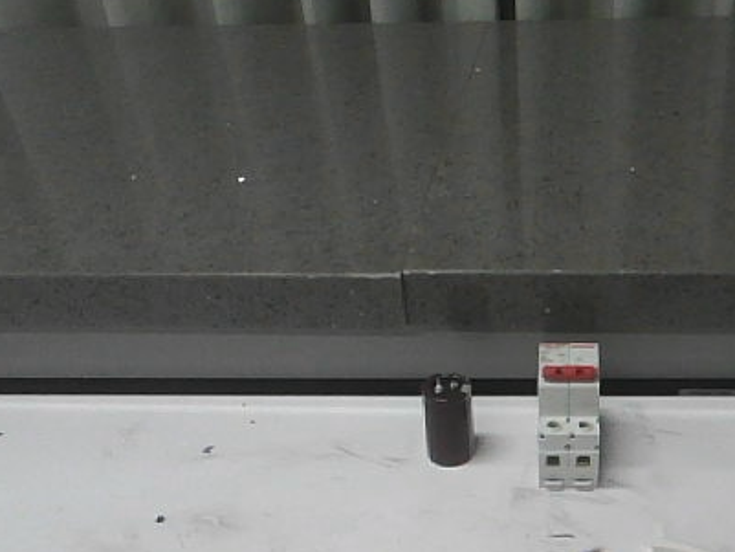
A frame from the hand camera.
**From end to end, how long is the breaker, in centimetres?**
8.4 cm

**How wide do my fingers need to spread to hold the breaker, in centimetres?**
3.4 cm

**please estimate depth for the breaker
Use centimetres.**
50.9 cm

